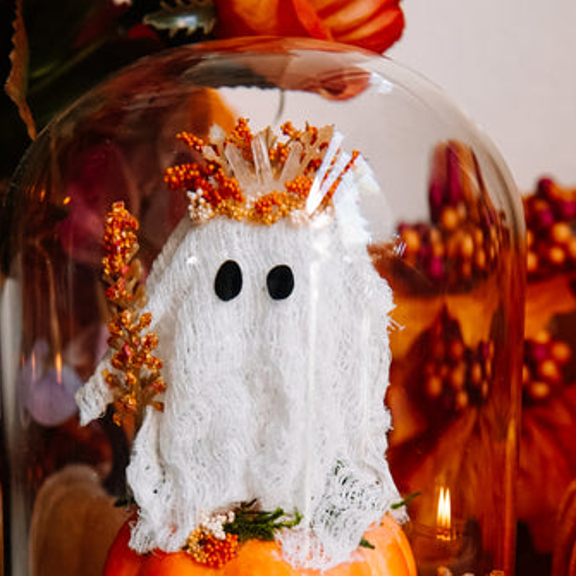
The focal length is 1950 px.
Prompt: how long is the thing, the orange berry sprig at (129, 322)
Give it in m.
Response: About 0.050 meters

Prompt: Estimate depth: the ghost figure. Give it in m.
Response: About 0.434 meters

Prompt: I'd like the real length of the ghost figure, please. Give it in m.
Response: About 0.095 meters

